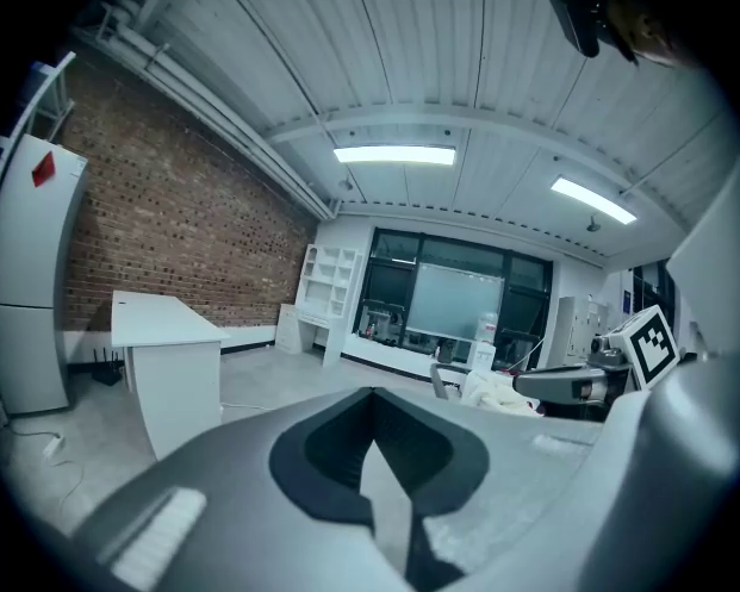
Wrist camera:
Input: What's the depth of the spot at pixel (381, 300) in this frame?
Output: about 3399 millimeters
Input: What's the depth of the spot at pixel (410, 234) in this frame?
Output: about 3340 millimeters
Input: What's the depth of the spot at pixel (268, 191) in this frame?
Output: about 2127 millimeters
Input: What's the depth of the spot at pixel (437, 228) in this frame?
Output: about 2926 millimeters
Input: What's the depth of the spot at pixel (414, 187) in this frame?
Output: about 2380 millimeters
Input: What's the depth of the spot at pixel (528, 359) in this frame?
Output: about 2559 millimeters
